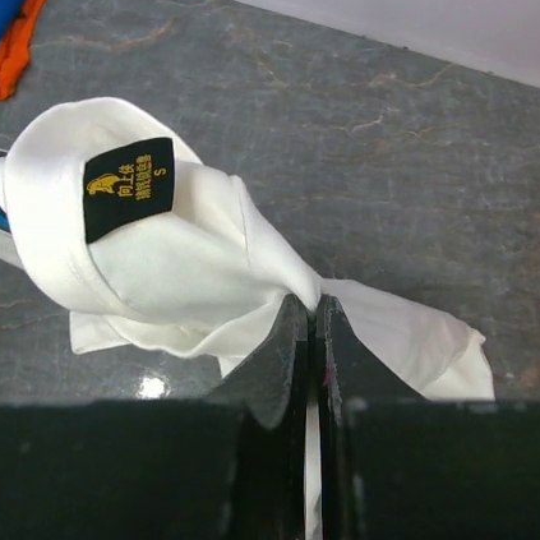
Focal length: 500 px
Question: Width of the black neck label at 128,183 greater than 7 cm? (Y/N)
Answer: N

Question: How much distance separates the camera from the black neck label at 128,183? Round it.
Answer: around 15 cm

